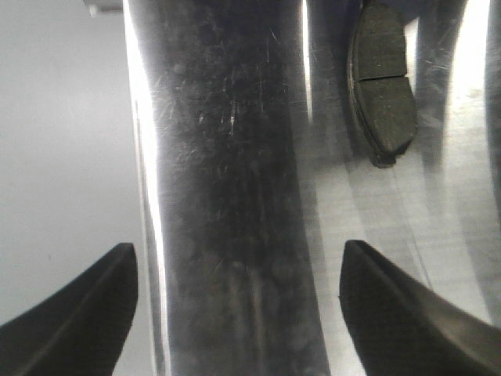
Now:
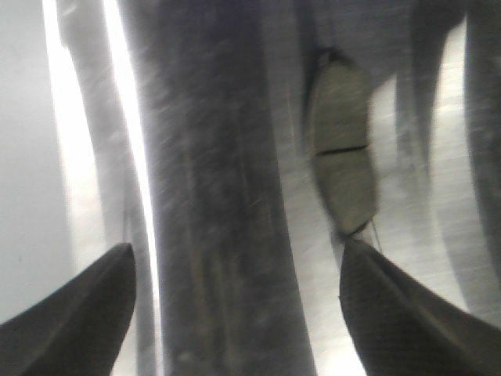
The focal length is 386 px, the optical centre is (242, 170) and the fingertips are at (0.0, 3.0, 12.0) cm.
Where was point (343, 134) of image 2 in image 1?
[382, 64]
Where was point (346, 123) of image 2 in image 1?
[384, 54]
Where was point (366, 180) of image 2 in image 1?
[406, 104]
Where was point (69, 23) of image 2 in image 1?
out of view
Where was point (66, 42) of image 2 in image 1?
out of view
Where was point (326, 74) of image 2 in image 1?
[364, 12]
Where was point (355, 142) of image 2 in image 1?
[392, 72]
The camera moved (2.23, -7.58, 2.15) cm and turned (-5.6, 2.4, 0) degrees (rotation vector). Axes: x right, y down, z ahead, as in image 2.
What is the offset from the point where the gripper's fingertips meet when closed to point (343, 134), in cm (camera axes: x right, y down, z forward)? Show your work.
Same point in image 1: (382, 64)
Lens distortion: small
Corrected for the turn = (382, 64) rotated by (5.6, -2.4, 0) degrees = (368, 24)
Parallax in y = 24 - 134 = -110 px
Pixels from centre = 24 - 170 = -146 px
Depth = (focal length * move down - pixels from centre * move ahead) / parallax = (386 * (-7.58) - (-146) * 2.15) / (-110) = (-2925.88 - (-313.9)) / (-110) = -2611.98 / (-110) = 23.7 cm
Right of the camera = (x - centre x) * depth / focal length = (343 - 242) * 23.7 / 386 = 6.2 cm
Down from the camera = (y - centre y) * depth / focal length = (134 - 170) * 23.7 / 386 = -2.2 cm
Offset = (right, down, depth) - fingertips = (6.2, -2.2, 23.7) - (0.0, 3.0, 12.0) = (6.2, -5.2, 11.7) cm
Would the fingertips close on that exact spot? no
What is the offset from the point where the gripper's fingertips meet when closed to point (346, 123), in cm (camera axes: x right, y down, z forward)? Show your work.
Same point in image 1: (384, 54)
Lens distortion: small
Corrected for the turn = (384, 54) rotated by (5.6, -2.4, 0) degrees = (370, 14)
Parallax in y = 14 - 123 = -109 px
Pixels from centre = 14 - 170 = -156 px
Depth = (focal length * move down - pixels from centre * move ahead) / parallax = (386 * (-7.58) - (-156) * 2.15) / (-109) = (-2925.88 - (-335.4)) / (-109) = -2590.48 / (-109) = 23.8 cm
Right of the camera = (x - centre x) * depth / focal length = (346 - 242) * 23.8 / 386 = 6.4 cm
Down from the camera = (y - centre y) * depth / focal length = (123 - 170) * 23.8 / 386 = -2.9 cm
Offset = (right, down, depth) - fingertips = (6.4, -2.9, 23.8) - (0.0, 3.0, 12.0) = (6.4, -5.9, 11.8) cm
Would the fingertips close on that exact spot? no
